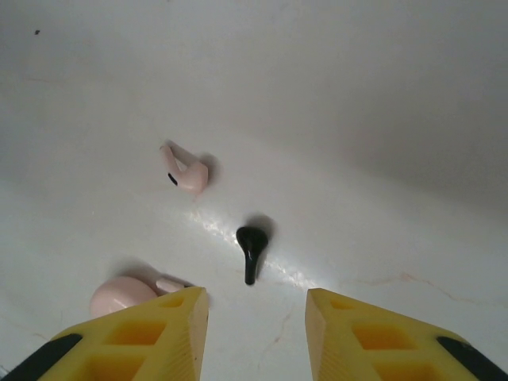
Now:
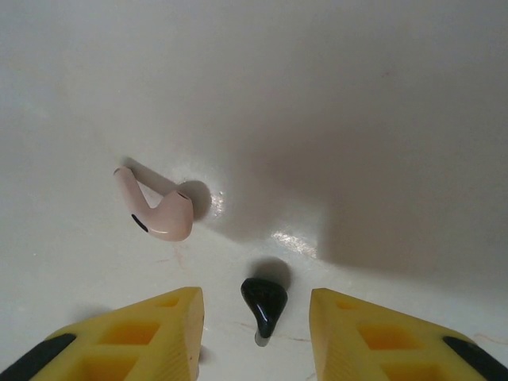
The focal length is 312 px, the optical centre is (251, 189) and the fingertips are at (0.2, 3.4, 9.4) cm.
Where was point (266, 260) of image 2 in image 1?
[256, 213]
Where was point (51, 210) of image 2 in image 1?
[110, 179]
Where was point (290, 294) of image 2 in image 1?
[271, 239]
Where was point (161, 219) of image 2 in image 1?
[186, 178]
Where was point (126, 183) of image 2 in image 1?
[166, 156]
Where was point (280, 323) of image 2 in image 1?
[264, 266]
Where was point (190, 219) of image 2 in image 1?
[205, 180]
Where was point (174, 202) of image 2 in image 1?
[196, 167]
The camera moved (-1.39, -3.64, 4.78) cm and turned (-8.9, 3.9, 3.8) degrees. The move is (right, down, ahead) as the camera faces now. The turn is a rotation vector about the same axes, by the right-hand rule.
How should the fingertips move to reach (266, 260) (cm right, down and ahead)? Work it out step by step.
Same point in image 1: (256, 213)
Lens distortion: small
With the camera's turn undone = (256, 213) rotated by (8.9, -3.9, -3.8) degrees = (235, 165)
Shift in y = 165 - 260 = -95 px
Pixels from centre = 165 - 189 = -24 px
Depth = (focal length * move down - pixels from centre * move ahead) / shift = (312 * (-3.64) - (-24) * 4.78) / (-95) = (-1135.68 - (-114.72)) / (-95) = -1020.96 / (-95) = 10.7 cm
Right of the camera = (x - centre x) * depth / focal length = (266 - 251) * 10.7 / 312 = 0.5 cm
Down from the camera = (y - centre y) * depth / focal length = (260 - 189) * 10.7 / 312 = 2.4 cm
Offset = (right, down, depth) - fingertips = (0.5, 2.4, 10.7) - (0.2, 3.4, 9.4) = (0.3, -1.0, 1.3) cm
Is that point where the fingertips would close? no
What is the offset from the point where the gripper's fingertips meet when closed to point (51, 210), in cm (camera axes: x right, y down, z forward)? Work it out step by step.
Same point in image 1: (110, 179)
Lens distortion: small
With the camera's turn undone = (110, 179) rotated by (8.9, -3.9, -3.8) degrees = (79, 139)
Shift in y = 139 - 210 = -71 px
Pixels from centre = 139 - 189 = -50 px
Depth = (focal length * move down - pixels from centre * move ahead) / shift = (312 * (-3.64) - (-50) * 4.78) / (-71) = (-1135.68 - (-239)) / (-71) = -896.68 / (-71) = 12.6 cm
Right of the camera ~ -8.2 cm
Down from the camera ~ 0.9 cm
Offset = (right, down, depth) - fingertips = (-8.2, 0.9, 12.6) - (0.2, 3.4, 9.4) = (-8.4, -2.5, 3.2) cm
Is that point where the fingertips would close? no
